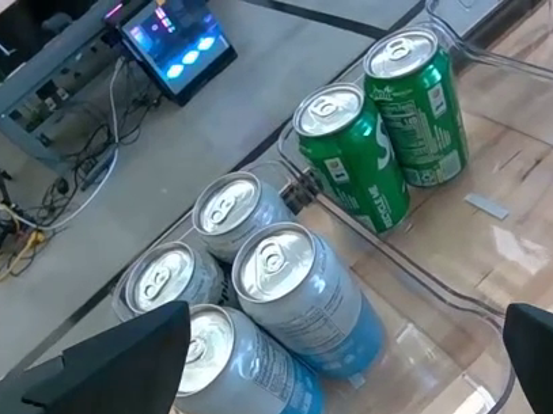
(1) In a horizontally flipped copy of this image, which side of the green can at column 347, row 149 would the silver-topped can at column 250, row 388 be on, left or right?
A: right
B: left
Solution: A
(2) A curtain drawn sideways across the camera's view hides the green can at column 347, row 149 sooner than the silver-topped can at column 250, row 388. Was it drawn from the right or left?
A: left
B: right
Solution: B
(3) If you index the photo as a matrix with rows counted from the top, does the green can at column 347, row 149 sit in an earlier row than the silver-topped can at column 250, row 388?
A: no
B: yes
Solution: B
